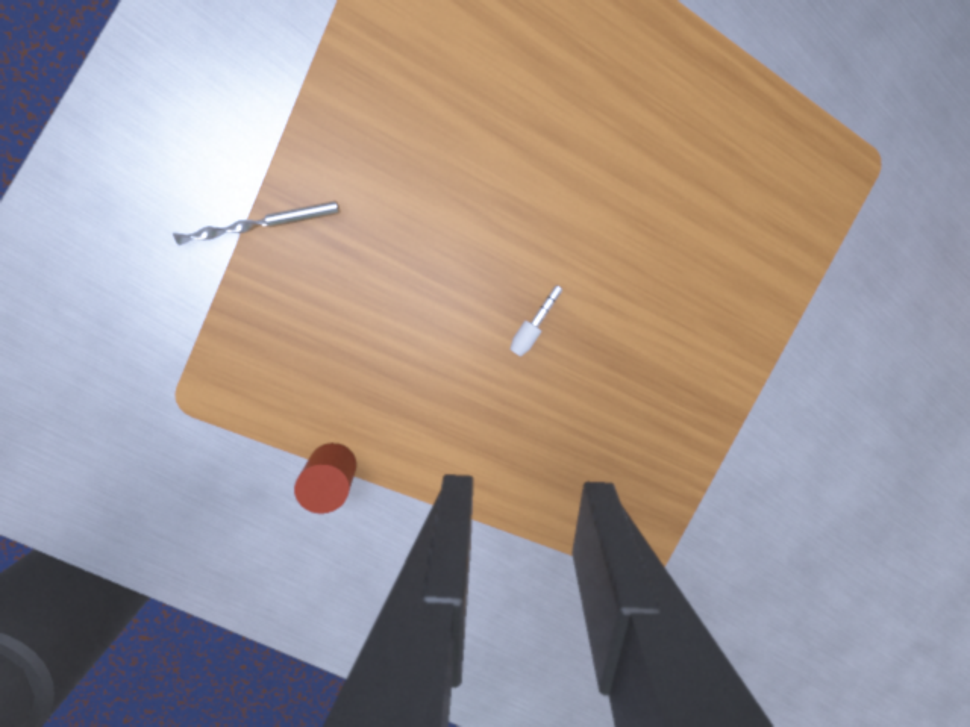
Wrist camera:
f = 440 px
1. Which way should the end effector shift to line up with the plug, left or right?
Right
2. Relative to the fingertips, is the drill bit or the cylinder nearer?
The cylinder
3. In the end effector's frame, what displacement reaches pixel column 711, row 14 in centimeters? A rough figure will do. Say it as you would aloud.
Right by thirteen centimetres, then up by fifteen centimetres, then forward by twenty-eight centimetres
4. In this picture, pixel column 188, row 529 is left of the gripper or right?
Left
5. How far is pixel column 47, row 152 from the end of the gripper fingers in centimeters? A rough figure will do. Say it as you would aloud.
Thirty-one centimetres
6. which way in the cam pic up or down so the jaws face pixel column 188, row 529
Down
